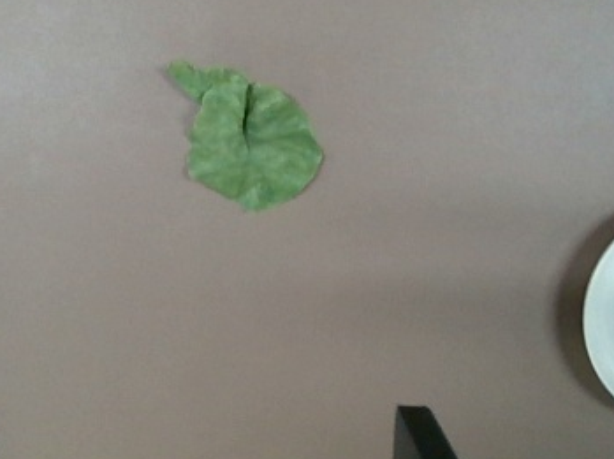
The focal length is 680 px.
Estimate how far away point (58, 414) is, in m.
0.60
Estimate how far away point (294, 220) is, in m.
0.59
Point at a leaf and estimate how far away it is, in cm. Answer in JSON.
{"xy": [254, 146], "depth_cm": 57.4}
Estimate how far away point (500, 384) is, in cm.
59.7
